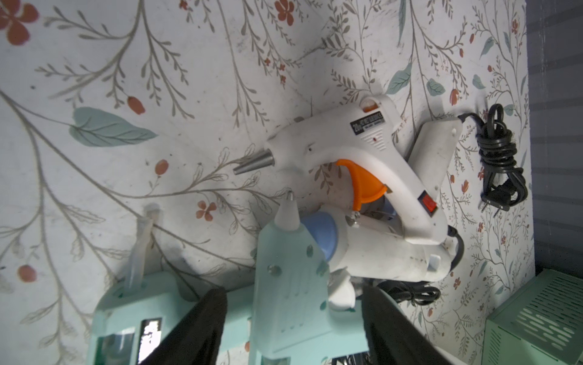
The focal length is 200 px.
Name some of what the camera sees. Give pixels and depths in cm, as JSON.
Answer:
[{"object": "mint-green hot melt glue gun", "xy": [290, 284], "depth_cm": 9.4}]

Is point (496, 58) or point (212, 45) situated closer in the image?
point (212, 45)

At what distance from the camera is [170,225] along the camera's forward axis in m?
0.118

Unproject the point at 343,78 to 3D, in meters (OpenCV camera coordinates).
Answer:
(0.040, -0.074, 0.157)

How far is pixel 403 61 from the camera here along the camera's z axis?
182 mm

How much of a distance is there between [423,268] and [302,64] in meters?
0.172

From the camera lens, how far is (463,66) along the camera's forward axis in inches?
8.78

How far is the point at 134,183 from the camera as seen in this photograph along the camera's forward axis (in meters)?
0.108

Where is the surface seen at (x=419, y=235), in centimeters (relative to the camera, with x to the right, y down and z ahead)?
(8.9, 3.5, 14.3)

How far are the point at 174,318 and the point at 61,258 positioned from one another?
6.1cm

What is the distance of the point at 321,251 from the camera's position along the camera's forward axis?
0.102m

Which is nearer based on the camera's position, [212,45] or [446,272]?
[212,45]

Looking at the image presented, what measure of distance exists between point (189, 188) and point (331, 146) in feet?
0.290

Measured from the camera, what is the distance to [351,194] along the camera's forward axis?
176 millimetres

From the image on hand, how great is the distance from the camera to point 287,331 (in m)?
0.100

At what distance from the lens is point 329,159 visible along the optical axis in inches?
5.23

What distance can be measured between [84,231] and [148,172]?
0.039 metres

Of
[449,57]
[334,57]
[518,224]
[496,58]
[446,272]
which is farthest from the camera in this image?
[518,224]
